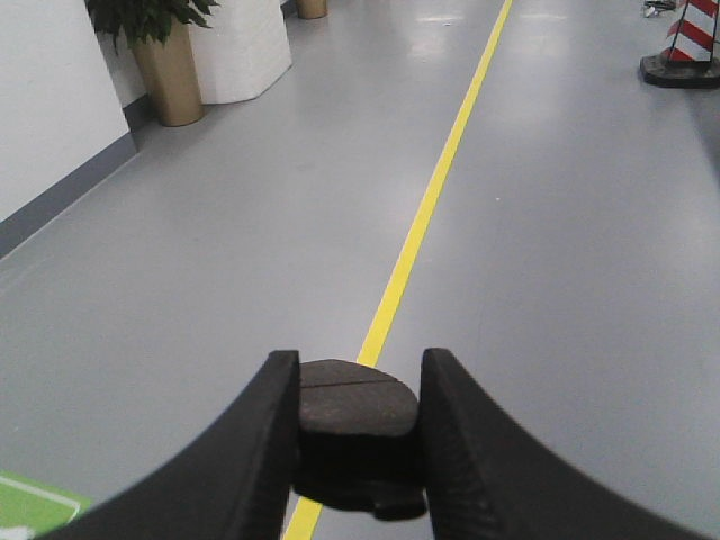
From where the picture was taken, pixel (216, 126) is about 2.85 m away.
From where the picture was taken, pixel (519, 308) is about 1.59 m away.
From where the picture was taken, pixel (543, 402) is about 1.33 m away.
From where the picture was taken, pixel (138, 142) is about 2.79 m away.
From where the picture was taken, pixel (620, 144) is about 2.30 m away.
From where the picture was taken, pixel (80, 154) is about 2.34 m away.
